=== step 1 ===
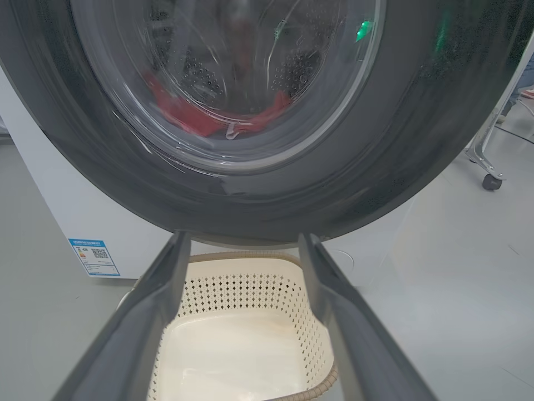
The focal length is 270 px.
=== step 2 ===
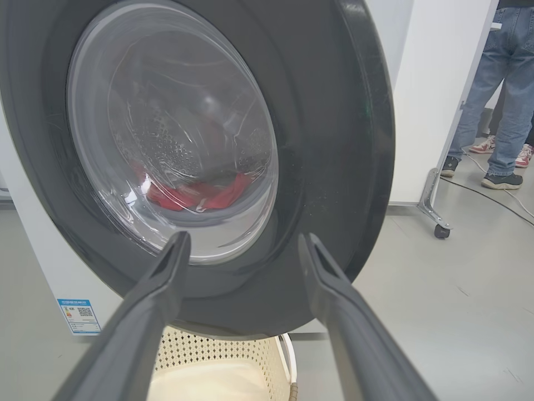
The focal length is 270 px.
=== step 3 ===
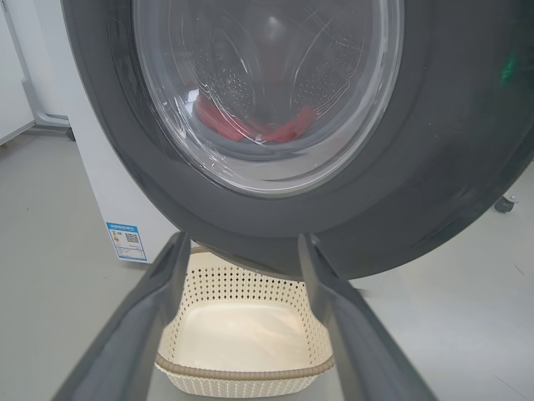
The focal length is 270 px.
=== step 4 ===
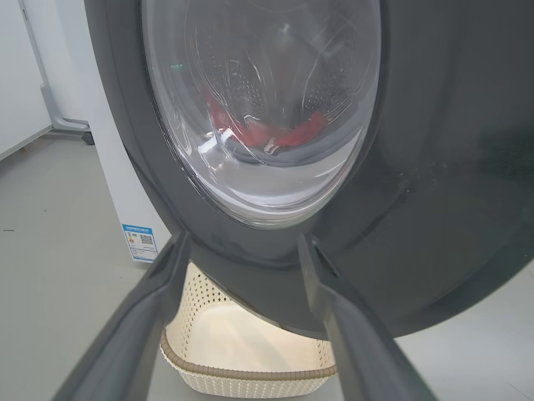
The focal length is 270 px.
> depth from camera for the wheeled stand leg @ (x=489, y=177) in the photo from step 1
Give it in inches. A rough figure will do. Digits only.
38
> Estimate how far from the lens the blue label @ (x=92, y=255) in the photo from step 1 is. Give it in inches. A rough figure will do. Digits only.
19
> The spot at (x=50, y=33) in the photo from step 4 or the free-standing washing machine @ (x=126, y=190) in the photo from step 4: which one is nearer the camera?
free-standing washing machine @ (x=126, y=190) in the photo from step 4
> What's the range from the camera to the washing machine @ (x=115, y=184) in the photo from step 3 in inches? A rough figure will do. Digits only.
18
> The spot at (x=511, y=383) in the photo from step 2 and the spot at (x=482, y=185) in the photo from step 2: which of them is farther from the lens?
spot at (x=482, y=185) in the photo from step 2
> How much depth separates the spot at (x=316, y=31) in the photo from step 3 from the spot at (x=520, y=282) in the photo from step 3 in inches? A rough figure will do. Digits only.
14
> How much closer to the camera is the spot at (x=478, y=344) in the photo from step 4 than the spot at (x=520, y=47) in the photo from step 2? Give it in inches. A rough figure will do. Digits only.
30
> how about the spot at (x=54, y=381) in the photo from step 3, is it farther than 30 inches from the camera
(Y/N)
N
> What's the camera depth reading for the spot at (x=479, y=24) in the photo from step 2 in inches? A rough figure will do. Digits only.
34
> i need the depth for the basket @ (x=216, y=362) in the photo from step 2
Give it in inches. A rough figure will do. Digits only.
21
